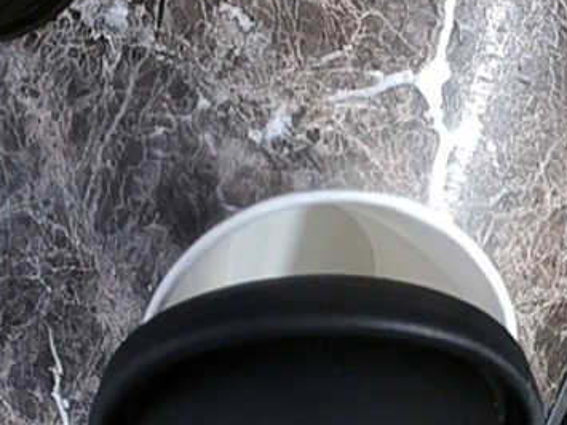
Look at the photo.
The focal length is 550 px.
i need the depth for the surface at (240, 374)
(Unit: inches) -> 2.9 inches
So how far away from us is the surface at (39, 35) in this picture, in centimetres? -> 20.7 centimetres
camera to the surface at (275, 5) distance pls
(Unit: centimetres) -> 21.0 centimetres
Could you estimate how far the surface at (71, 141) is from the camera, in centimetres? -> 21.4 centimetres
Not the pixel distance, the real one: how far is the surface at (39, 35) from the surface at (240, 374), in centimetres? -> 19.1 centimetres
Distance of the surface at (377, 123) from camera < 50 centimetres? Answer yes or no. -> yes
